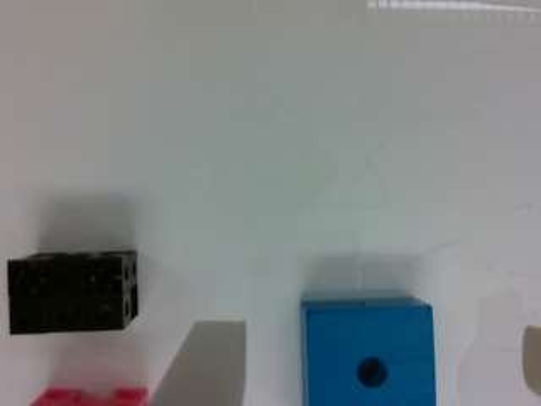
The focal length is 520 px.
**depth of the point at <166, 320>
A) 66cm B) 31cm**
B) 31cm

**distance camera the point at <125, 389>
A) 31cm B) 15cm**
A) 31cm

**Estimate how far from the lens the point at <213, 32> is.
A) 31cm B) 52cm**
A) 31cm

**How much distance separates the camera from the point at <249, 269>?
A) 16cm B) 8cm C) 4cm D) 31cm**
D) 31cm

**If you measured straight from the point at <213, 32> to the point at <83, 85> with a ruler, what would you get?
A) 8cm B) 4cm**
A) 8cm

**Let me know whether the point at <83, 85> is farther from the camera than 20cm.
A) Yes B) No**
A) Yes

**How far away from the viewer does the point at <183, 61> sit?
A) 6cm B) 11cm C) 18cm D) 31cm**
D) 31cm

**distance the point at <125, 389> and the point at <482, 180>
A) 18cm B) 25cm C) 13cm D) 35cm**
B) 25cm

